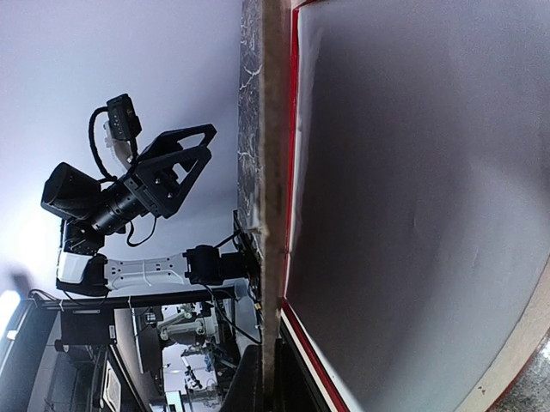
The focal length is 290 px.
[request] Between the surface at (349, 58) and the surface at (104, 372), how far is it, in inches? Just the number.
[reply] 195.4
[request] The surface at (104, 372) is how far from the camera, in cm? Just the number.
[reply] 353.9
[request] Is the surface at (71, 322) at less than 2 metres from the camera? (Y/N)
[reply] Y
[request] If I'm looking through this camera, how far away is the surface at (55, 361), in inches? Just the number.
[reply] 113.5
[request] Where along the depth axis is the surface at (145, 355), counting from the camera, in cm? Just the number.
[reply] 101.6
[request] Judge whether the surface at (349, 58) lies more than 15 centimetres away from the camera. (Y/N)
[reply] Y
